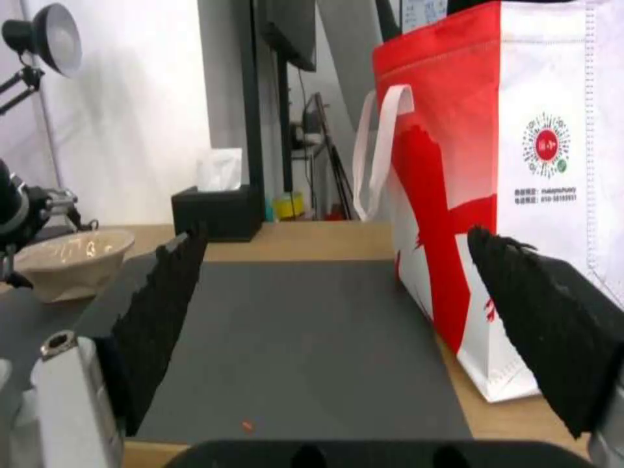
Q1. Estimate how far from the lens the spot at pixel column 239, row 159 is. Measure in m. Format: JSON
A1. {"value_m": 0.832}

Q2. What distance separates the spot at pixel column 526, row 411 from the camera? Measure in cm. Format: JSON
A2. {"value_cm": 31.8}

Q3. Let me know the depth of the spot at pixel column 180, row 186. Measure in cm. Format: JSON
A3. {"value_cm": 96.1}

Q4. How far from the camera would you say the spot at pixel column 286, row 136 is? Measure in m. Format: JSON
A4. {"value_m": 1.536}

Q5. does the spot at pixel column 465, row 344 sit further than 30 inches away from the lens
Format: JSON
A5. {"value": false}

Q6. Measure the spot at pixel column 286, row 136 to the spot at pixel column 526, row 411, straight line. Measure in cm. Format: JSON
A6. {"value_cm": 136.0}

